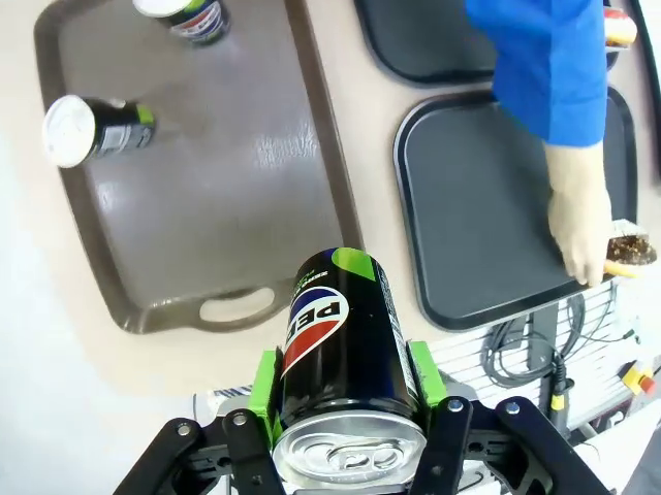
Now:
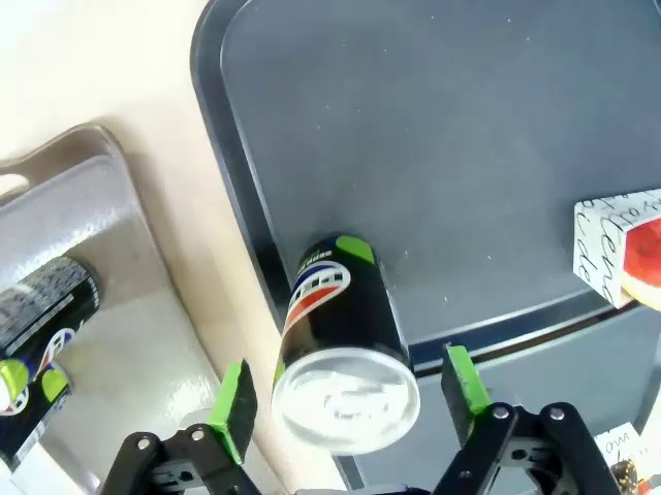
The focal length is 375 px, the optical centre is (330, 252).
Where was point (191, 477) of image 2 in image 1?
on the gripper
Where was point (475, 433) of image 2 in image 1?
on the gripper
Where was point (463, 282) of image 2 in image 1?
[475, 33]
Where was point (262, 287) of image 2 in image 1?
[356, 16]
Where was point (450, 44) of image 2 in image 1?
out of view
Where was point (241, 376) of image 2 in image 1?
on the gripper
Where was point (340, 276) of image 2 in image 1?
moved
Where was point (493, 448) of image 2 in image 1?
on the gripper
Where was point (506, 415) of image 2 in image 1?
on the gripper
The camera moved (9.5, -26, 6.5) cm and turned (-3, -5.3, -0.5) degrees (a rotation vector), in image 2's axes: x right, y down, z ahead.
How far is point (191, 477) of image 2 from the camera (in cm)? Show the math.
In image 1: it moves with the camera, so can't triangulate
Estimated depth ≈ 10.0 cm
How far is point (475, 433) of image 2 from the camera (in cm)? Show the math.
In image 1: it moves with the camera, so can't triangulate
Estimated depth ≈ 9.6 cm
